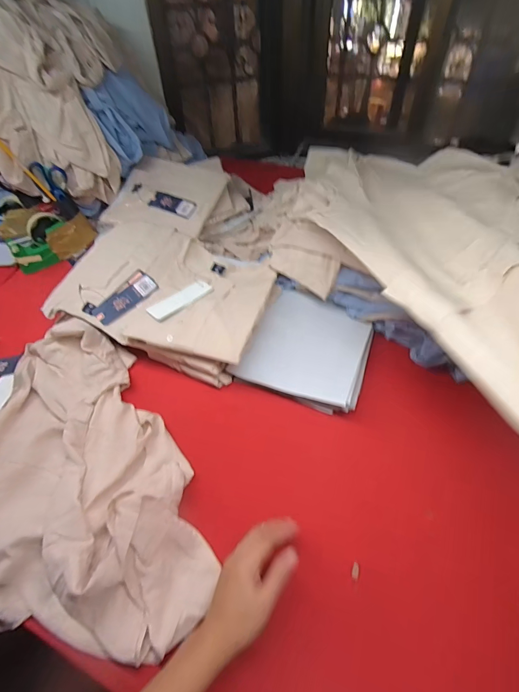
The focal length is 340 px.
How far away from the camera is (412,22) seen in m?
1.020

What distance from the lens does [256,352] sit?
22.56 inches

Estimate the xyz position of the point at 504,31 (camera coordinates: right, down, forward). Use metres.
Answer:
(0.752, -0.964, 1.036)

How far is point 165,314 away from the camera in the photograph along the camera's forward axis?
583 mm

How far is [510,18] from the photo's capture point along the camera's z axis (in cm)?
101.1

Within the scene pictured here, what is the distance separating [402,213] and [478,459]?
1.218 ft

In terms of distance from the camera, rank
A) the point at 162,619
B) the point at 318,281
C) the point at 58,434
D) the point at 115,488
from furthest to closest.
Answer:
the point at 318,281 → the point at 58,434 → the point at 115,488 → the point at 162,619

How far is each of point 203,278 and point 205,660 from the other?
0.546 meters

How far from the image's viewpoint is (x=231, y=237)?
0.808 metres

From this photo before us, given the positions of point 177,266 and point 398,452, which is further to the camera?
point 177,266

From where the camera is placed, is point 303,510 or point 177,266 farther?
point 177,266

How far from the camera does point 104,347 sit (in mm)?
613

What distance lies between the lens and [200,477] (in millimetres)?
495

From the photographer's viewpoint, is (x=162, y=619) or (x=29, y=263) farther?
(x=29, y=263)

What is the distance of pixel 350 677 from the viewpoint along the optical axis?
0.417 metres

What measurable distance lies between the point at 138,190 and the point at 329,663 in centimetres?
95.6

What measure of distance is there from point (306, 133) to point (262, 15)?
1.198ft

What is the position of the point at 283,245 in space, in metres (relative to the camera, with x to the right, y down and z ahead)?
(0.047, -0.195, 0.655)

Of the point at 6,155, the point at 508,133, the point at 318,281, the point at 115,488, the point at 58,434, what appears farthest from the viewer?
the point at 508,133

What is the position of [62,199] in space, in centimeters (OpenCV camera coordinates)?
(-46.5, -34.6, 79.7)

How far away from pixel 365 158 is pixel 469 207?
11.14 inches

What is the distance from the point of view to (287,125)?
50.13 inches

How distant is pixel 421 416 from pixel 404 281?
22.4 cm
